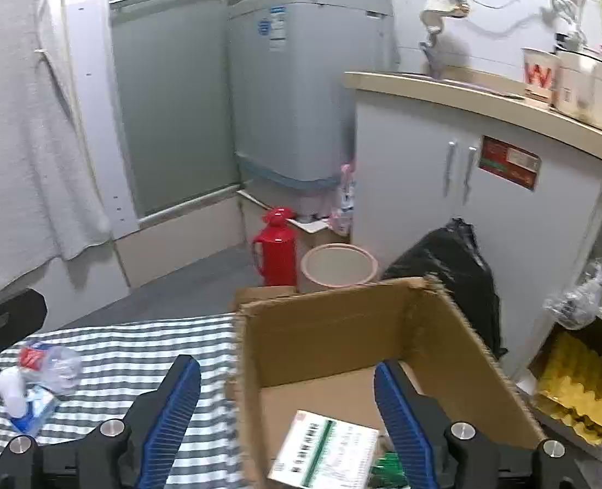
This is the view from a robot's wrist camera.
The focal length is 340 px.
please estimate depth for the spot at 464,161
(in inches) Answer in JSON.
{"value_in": 28}
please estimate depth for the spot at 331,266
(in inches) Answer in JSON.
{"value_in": 43}
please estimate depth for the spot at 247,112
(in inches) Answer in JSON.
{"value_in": 46}
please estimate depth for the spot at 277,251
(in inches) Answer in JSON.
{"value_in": 43}
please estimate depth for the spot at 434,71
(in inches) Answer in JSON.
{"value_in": 37}
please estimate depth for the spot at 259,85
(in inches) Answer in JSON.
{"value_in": 41}
